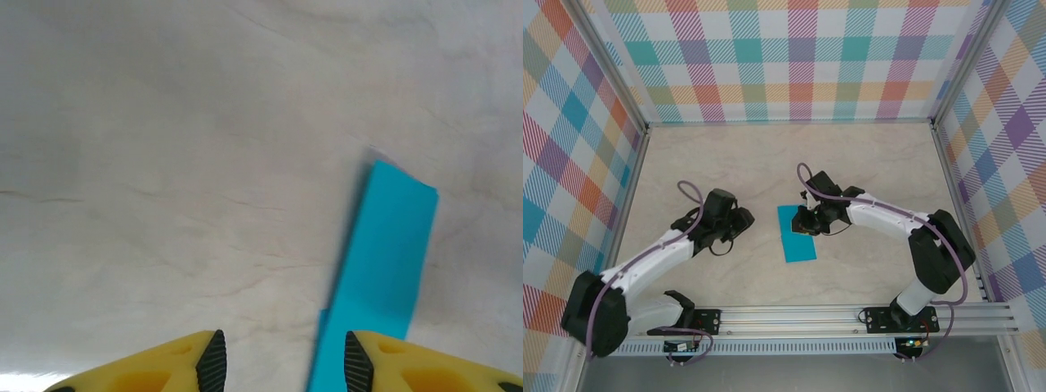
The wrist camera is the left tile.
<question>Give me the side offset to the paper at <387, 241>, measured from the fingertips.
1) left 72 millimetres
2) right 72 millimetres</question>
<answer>2</answer>
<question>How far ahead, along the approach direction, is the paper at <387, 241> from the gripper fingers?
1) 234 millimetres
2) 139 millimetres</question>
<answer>2</answer>
